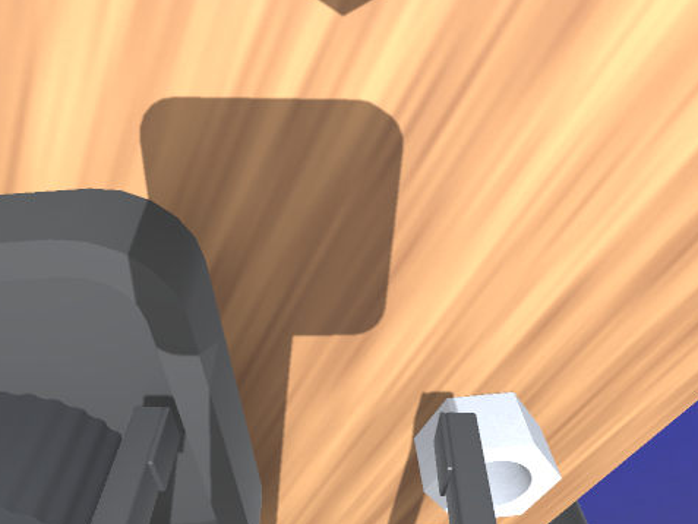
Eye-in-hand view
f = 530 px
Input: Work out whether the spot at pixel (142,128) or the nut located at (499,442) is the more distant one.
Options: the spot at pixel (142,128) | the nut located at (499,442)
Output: the nut located at (499,442)
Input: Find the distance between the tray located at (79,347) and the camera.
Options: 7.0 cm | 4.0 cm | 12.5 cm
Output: 12.5 cm
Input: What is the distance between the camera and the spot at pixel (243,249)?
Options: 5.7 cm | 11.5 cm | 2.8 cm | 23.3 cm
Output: 11.5 cm
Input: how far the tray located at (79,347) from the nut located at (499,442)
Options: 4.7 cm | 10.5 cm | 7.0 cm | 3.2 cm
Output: 10.5 cm
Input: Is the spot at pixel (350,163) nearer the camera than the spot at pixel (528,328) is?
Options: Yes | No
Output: Yes
